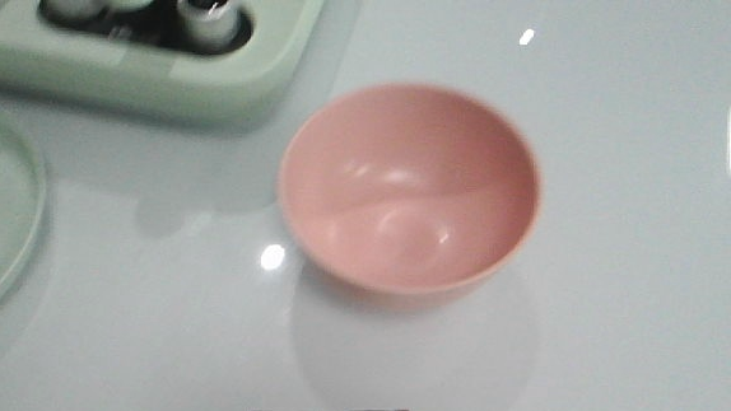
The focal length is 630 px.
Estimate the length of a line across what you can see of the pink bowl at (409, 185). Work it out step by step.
Physical size ≈ 13.6 cm
Edges: (279, 189), (538, 189)
Size in the image = 538 − 279 = 259 px
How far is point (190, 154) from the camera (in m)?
0.415
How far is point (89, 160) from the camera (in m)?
0.411
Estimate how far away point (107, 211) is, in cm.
39.1
